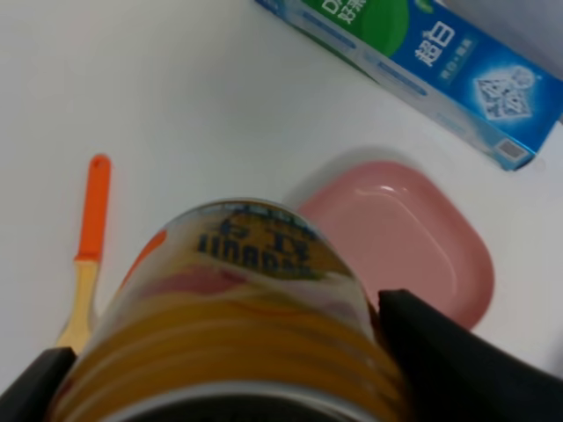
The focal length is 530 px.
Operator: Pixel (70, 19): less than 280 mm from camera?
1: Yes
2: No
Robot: 2
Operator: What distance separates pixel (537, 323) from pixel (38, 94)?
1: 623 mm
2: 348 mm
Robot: 2
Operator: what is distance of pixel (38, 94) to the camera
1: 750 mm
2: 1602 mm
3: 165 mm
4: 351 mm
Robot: 4
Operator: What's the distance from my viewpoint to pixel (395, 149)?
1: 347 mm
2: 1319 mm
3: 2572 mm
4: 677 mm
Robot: 1
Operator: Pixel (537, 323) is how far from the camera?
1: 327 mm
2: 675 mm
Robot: 1
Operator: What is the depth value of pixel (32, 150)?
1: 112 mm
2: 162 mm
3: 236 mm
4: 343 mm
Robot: 4
